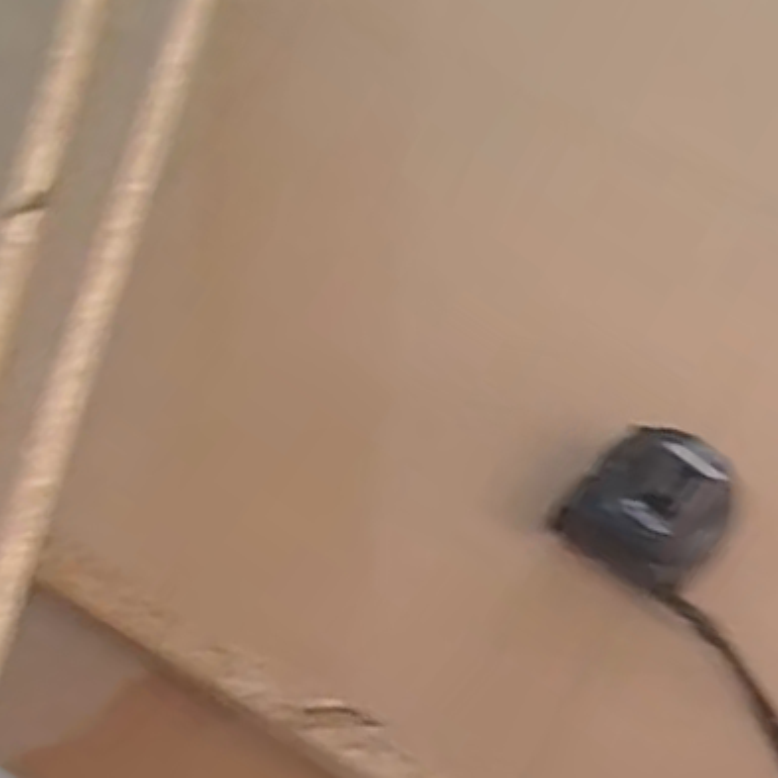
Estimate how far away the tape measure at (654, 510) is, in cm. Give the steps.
Endpoints: (703, 440), (606, 567)
Actual size ~ 6.5 cm
Size in pixels = sqrt((703 - 606)**2 + (567 - 440)**2) = 160 px
Focal length ~ 1150 px
Distance = focal length * actual size / size in pixels = 1150 * 6.5 / 160 = 46.7 cm
